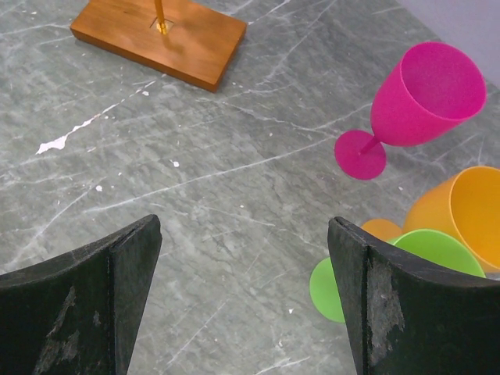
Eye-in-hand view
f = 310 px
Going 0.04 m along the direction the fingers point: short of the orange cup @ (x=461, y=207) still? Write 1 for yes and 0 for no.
1
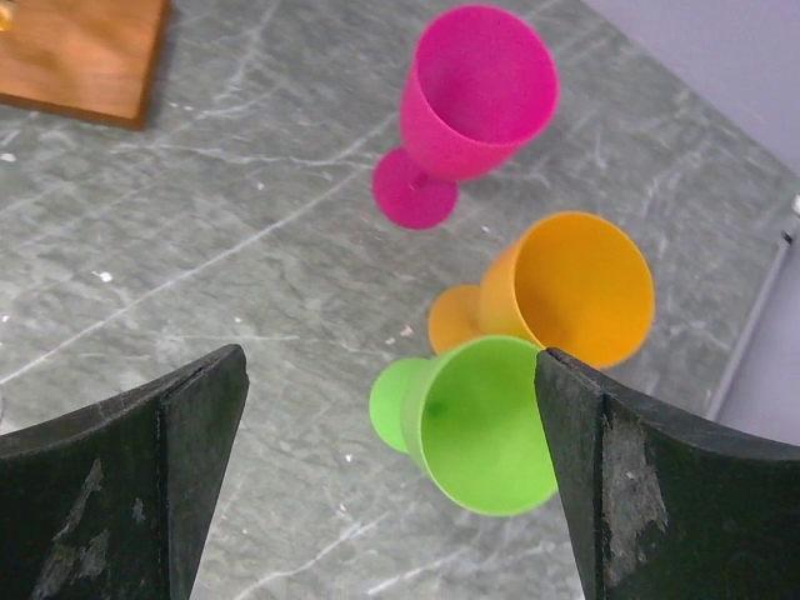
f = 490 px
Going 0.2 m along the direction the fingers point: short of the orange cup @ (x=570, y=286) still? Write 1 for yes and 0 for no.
0
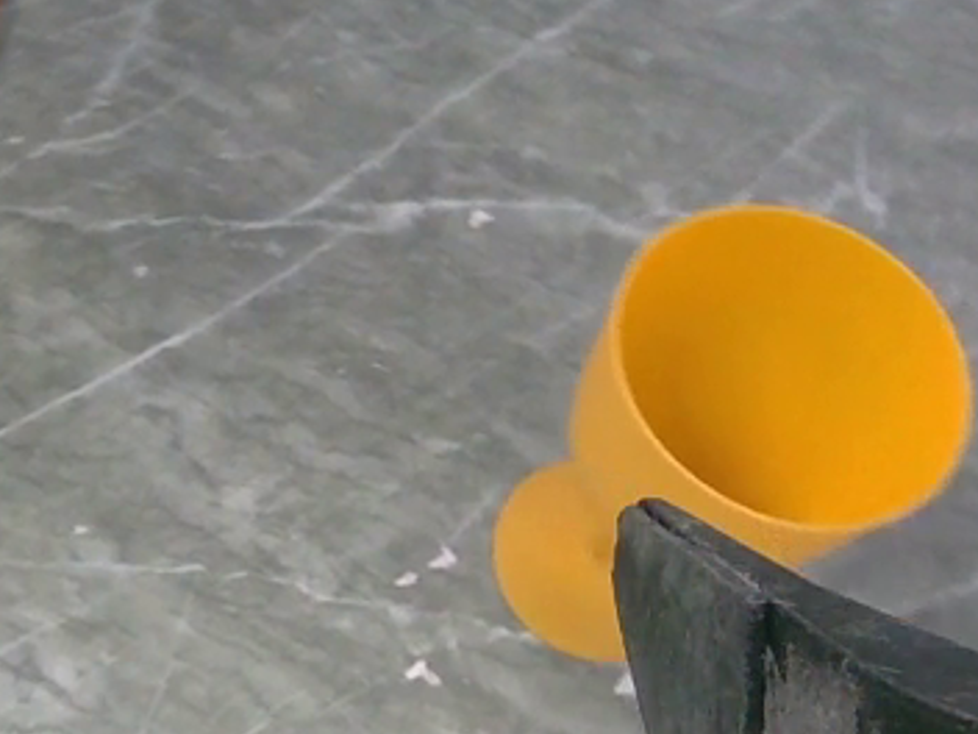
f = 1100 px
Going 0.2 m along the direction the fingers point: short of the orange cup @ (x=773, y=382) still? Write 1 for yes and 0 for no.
0
